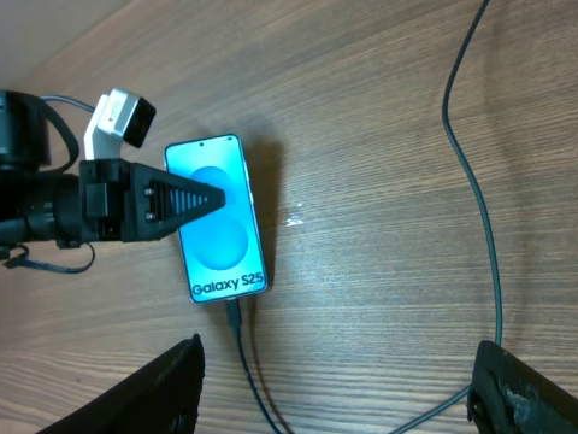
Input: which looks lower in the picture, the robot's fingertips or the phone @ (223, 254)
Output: In the picture, the robot's fingertips appear lower than the phone @ (223, 254).
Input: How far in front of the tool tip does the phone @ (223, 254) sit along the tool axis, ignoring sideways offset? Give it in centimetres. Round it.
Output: Looking down the gripper's axis, the fingertips are behind the phone @ (223, 254) by 23 cm.
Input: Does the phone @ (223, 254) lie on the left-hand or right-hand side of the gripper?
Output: Aligning the TCP with the phone @ (223, 254) requires a shift to the left.
